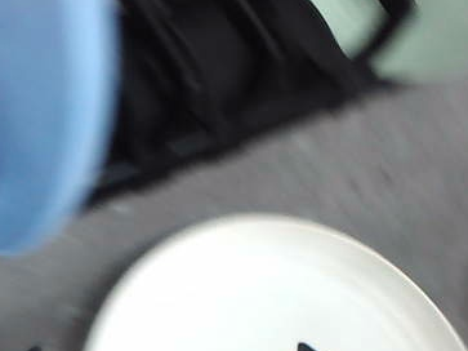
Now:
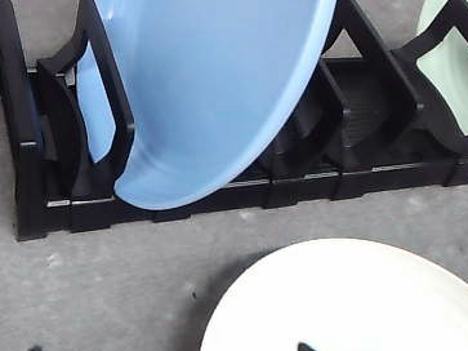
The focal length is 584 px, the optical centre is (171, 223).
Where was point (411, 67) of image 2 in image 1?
out of view
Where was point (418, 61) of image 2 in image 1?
out of view
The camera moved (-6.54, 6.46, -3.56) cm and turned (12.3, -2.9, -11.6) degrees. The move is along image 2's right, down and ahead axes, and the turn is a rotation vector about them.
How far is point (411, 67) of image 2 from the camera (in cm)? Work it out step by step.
In image 1: out of view, so can't triangulate
Estimated depth ≈ 44.5 cm
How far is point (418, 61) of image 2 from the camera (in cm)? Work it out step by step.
In image 1: out of view, so can't triangulate
Estimated depth ≈ 44.9 cm
